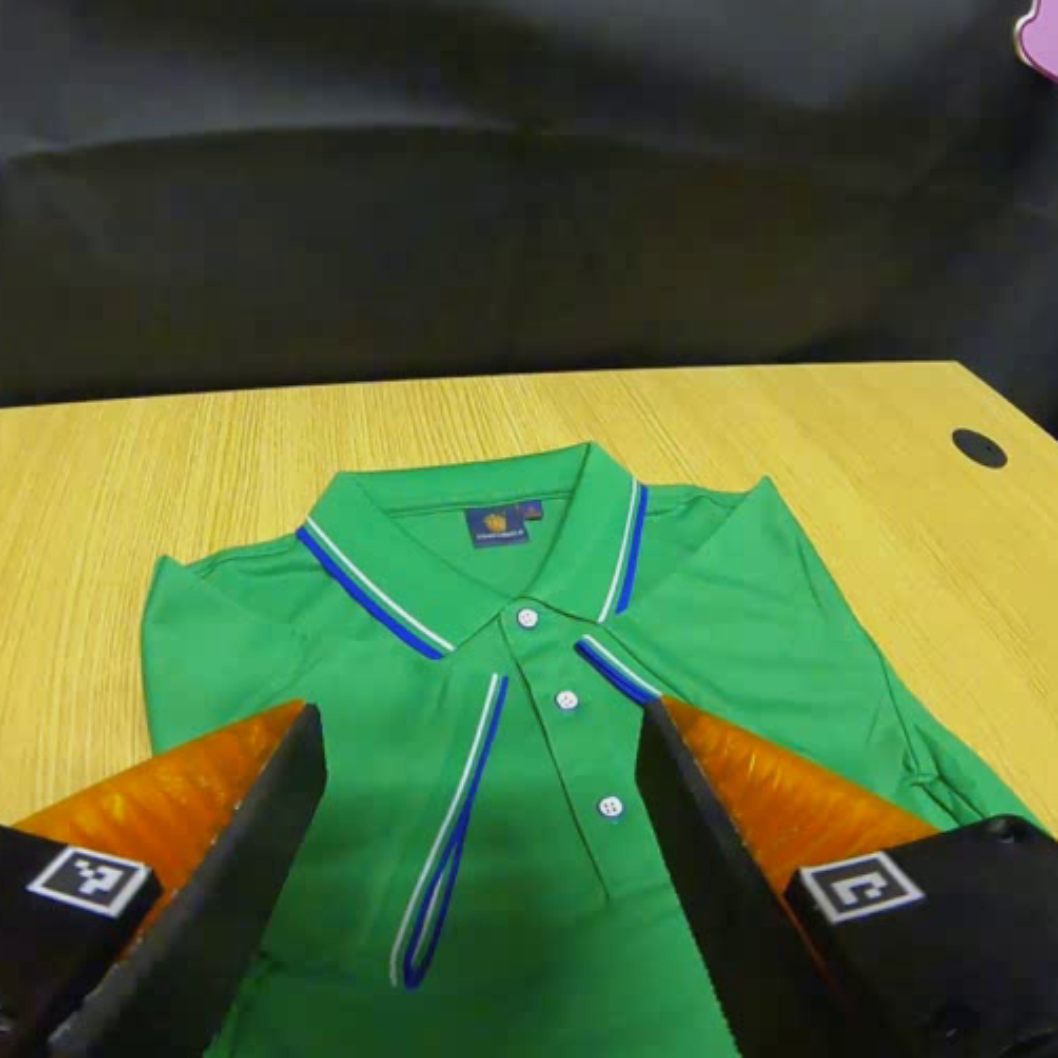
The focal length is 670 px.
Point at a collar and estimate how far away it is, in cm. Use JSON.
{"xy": [390, 572], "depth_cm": 27.2}
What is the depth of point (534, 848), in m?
0.18
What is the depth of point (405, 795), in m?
0.19
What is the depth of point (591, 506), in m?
0.32
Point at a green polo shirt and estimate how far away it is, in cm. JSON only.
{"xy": [494, 599], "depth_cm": 26.6}
